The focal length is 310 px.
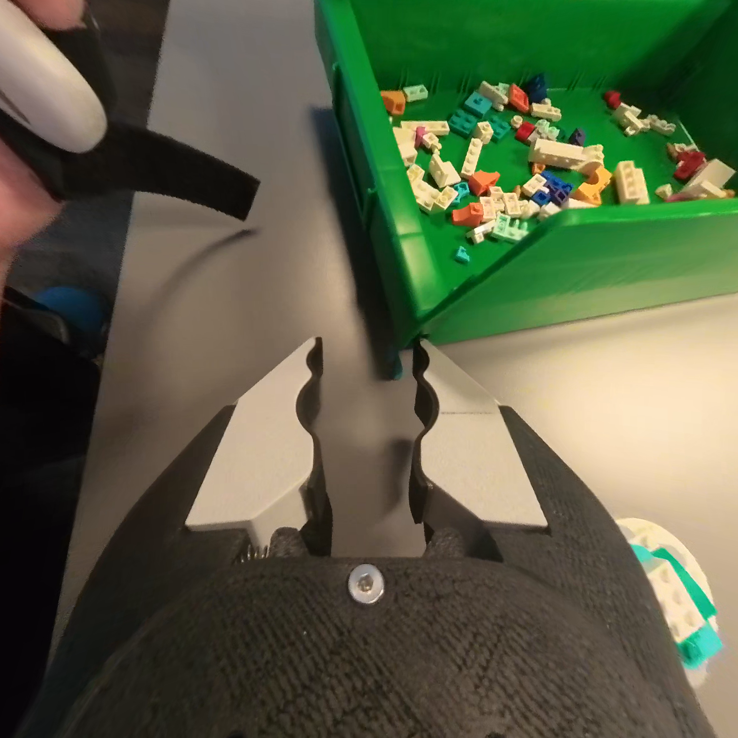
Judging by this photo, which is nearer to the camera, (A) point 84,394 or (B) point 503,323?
(B) point 503,323

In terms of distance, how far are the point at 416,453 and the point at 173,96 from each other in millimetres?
255

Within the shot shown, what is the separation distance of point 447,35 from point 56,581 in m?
0.34

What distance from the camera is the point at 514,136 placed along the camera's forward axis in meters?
0.21

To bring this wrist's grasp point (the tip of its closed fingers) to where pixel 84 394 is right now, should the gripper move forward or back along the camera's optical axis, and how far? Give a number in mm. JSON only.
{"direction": "forward", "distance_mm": 41}

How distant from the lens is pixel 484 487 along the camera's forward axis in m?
0.07

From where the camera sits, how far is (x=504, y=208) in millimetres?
189

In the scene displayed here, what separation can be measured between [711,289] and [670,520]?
4.80 inches

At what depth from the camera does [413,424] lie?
15.0cm

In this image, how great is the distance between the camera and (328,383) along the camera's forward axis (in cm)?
15.1

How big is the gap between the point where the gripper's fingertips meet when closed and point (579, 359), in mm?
120

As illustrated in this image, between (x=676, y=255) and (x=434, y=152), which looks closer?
(x=676, y=255)

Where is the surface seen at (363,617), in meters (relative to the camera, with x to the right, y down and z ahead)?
(-0.001, 0.037, 0.046)

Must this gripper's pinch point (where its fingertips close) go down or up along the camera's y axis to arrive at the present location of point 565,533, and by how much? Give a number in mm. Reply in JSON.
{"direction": "down", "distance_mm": 46}

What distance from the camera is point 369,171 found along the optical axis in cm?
13.3

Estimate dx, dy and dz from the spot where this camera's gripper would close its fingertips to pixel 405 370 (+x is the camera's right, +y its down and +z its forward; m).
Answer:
(0.019, 0.014, 0.004)

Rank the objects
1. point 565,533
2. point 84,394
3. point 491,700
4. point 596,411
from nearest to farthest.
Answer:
1. point 491,700
2. point 565,533
3. point 596,411
4. point 84,394

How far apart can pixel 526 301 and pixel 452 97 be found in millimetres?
189

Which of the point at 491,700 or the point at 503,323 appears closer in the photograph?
the point at 491,700

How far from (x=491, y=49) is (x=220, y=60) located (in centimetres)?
17.6

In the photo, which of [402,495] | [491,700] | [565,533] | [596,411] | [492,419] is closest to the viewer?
[491,700]

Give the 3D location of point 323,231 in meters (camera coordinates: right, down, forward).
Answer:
(-0.026, -0.078, 0.176)

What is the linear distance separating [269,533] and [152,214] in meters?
0.18

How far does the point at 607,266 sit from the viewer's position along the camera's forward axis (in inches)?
3.95

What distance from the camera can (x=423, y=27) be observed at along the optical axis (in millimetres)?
180

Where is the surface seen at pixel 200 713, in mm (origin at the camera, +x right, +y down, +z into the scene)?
(-21, 43, 38)

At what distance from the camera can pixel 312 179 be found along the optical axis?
0.18m
